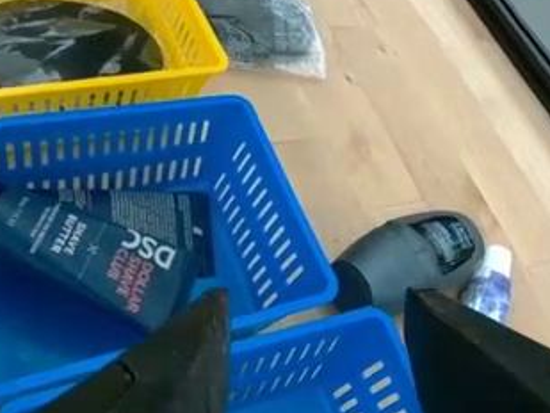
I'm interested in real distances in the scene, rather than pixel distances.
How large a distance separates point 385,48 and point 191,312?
38.7cm

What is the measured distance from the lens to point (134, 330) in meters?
0.23

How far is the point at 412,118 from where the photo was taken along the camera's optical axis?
40.6 centimetres

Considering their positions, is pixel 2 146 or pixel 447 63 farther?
pixel 447 63

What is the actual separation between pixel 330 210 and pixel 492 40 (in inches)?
10.44

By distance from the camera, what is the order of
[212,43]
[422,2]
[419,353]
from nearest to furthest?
[419,353] → [212,43] → [422,2]

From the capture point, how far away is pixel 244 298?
0.926ft

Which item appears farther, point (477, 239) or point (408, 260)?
point (477, 239)

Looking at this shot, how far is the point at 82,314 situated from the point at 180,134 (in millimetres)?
95

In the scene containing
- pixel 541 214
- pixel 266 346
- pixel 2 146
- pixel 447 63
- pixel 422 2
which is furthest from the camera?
pixel 422 2

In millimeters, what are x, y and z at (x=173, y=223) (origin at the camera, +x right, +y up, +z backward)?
(-50, -8, -281)

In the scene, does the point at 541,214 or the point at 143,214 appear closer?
the point at 143,214

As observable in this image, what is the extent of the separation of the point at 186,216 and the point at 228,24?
0.552 feet

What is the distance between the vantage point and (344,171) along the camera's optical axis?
14.08 inches

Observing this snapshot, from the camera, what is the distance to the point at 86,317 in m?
0.25

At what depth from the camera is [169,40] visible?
0.33m

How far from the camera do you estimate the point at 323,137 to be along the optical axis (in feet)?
1.21

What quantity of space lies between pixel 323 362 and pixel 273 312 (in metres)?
0.04

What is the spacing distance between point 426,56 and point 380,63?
4.8 centimetres

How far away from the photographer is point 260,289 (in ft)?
0.91

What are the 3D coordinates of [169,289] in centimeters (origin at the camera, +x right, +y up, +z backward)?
(-4.4, -3.4, -23.9)

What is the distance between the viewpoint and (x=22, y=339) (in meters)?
0.24

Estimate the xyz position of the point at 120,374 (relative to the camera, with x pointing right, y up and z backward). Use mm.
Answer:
(-19, -21, -70)
